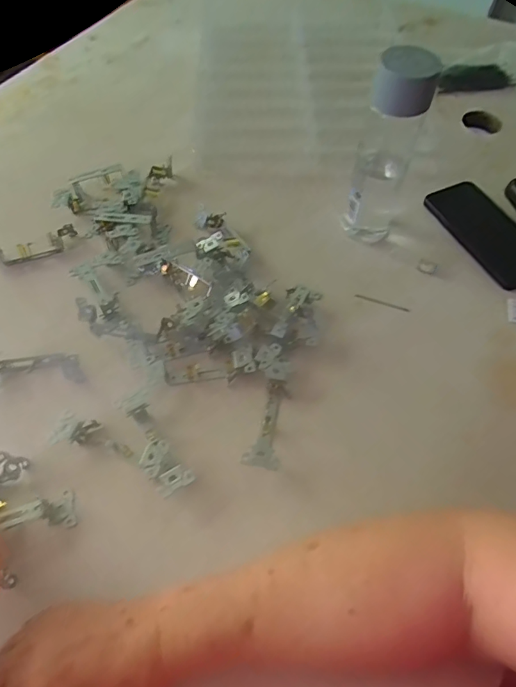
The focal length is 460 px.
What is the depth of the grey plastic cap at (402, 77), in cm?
40.1
